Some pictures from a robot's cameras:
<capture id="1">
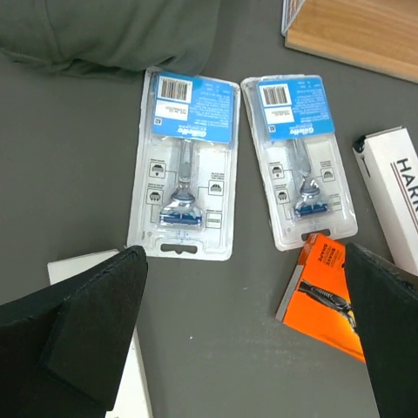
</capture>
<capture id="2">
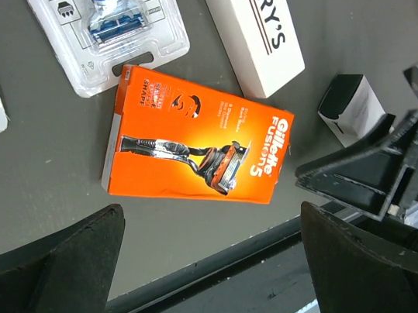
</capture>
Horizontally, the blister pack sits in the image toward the left.
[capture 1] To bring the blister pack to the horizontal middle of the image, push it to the left.
